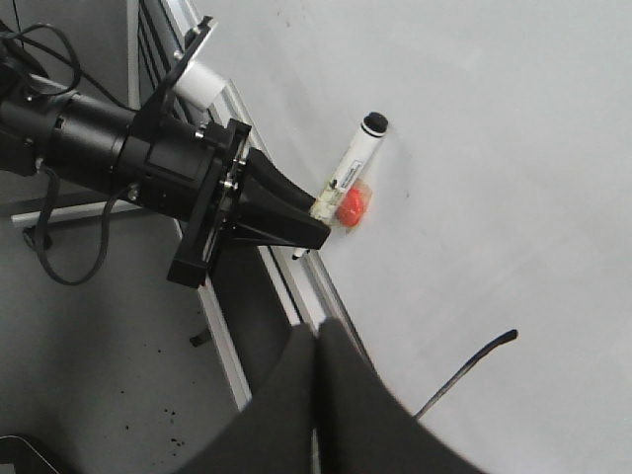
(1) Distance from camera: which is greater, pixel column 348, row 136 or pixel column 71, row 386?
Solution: pixel column 71, row 386
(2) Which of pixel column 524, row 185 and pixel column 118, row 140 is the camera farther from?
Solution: pixel column 118, row 140
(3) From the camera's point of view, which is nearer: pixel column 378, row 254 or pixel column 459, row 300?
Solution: pixel column 459, row 300
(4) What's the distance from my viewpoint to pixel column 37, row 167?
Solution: about 0.286 meters
